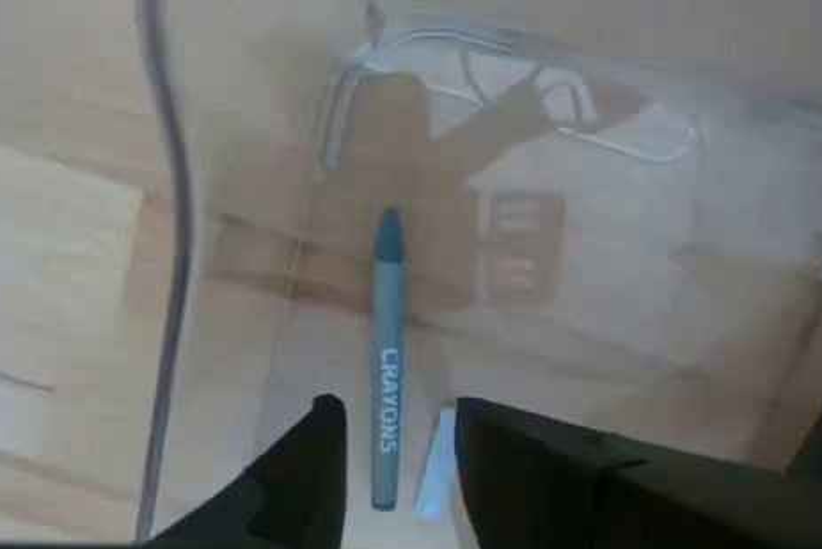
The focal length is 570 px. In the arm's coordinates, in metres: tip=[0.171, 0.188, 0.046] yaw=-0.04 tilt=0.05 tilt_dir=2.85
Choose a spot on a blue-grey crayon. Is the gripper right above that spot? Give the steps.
Blue-grey crayon: at (389, 363)
Spot straight below the gripper: (406, 320)
Gap right in the image ≈ -0.004 m
Gap up in the image ≈ -0.011 m
Image right, in the arm's axes = (cos(yaw), sin(yaw)) = (cos(-0.04), sin(-0.04)) = (0.999, -0.040)
Image up, in the arm's axes = (-sin(yaw), cos(yaw)) = (0.040, 0.999)
Move = gap right * image right + gap up * image up = -0.004 * (0.999, -0.040) + (-0.011) * (0.040, 0.999) = (-0.004, -0.011) m
New position = tip + move = (0.171, 0.188) + (-0.004, -0.011) = (0.167, 0.177) m
Length of the move = sqrt((-0.004)^2 + (-0.011)^2) = 0.012 m
Lined up (within 0.02 m)? 0.012 < 0.02, so yes
